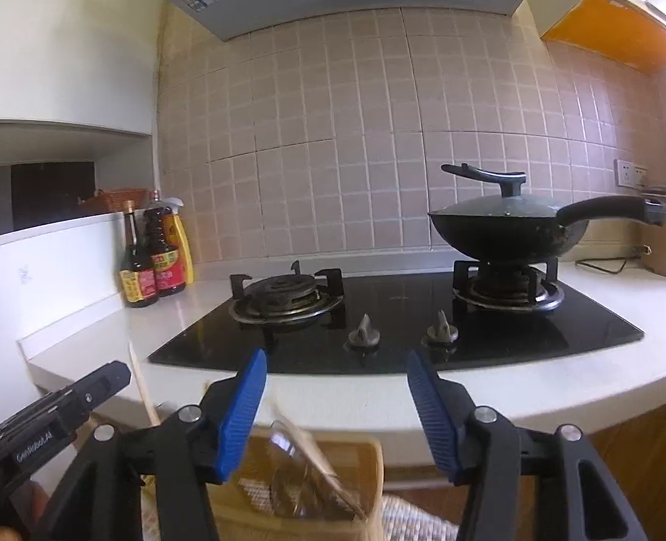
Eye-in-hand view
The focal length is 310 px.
Ranking point <361, 229> and point <453, 516> by distance from the camera, which comes out farther?

point <361, 229>

Does the gap between the lens and point <216, 345> exceed 74 cm? Yes or no?

no

Please report the distance between the lens and point <415, 60>. Report lengths in centimeters.

about 66.9 cm

How far into the scene is point <133, 126>, counting from the camera, in centimeters?

about 71.8 cm

Say whether point <291, 294> is located less than 70 cm from the camera that shot this. Yes or no?

yes

How far does point <291, 294> sit from point <216, 345>, in centimeters?

about 16.6 cm

Range to point <223, 373>, in centimeters?

about 35.2 cm

